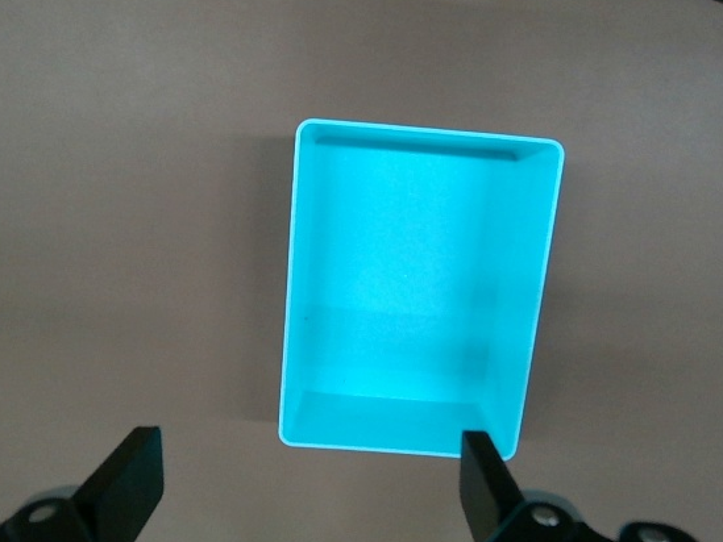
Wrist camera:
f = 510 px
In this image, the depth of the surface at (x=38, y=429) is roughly 24 inches.
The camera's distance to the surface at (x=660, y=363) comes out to 24 inches.
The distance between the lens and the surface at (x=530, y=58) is 21 inches.
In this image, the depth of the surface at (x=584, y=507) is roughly 26 inches.
